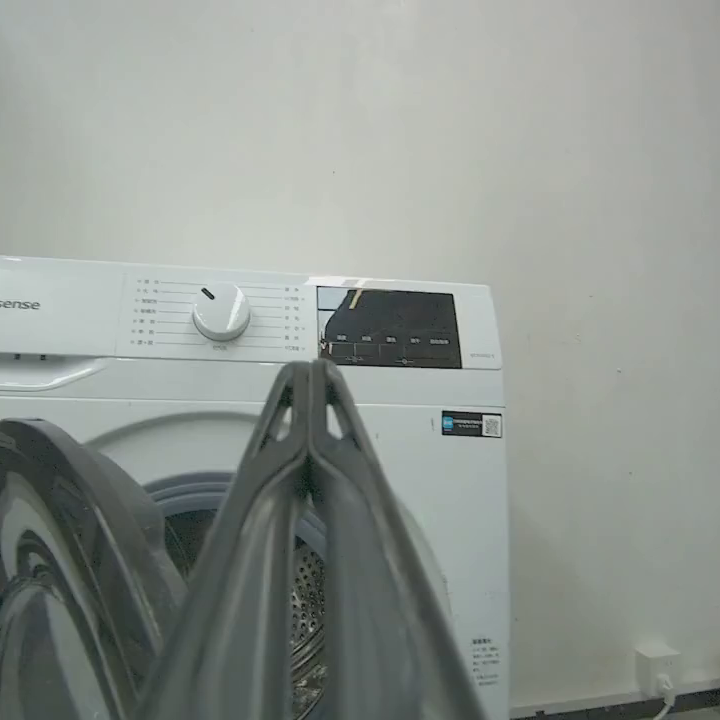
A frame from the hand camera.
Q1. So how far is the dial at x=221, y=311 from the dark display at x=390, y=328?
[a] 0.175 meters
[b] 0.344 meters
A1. [a]

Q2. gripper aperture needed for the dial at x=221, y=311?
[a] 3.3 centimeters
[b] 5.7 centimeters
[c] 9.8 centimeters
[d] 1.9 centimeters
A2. [b]

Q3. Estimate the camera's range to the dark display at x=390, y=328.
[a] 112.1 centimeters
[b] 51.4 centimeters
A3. [b]

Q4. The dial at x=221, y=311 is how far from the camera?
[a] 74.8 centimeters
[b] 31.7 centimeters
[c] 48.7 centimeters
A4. [c]

